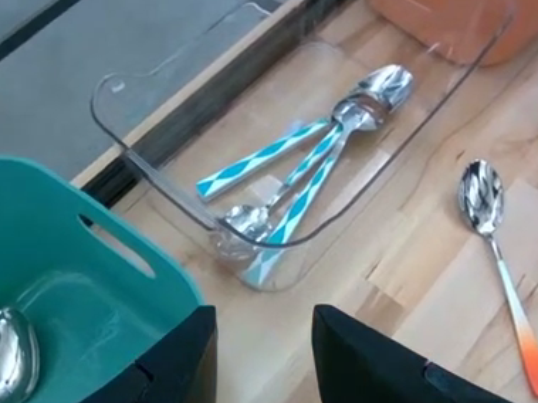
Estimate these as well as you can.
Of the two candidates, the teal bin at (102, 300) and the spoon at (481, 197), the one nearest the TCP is the teal bin.
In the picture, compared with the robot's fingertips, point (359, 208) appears higher.
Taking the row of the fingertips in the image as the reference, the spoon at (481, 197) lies above it.
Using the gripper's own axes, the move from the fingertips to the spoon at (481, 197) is 17.9 cm right, 2.4 cm down and 23.1 cm forward.
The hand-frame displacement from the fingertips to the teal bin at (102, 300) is 9.8 cm left, 9.4 cm down and 20.4 cm forward.
